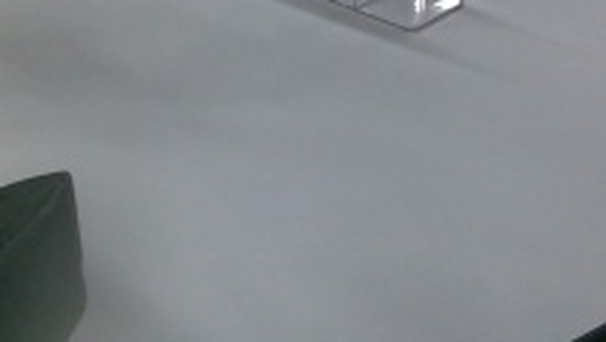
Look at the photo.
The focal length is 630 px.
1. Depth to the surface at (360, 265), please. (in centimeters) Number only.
21.4
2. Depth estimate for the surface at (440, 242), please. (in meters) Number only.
0.222
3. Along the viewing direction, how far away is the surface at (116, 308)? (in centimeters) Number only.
20.1
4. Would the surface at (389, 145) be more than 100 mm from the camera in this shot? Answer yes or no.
Yes.
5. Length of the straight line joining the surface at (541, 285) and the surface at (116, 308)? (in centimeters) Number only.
13.8
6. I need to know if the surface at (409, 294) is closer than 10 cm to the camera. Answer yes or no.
No.
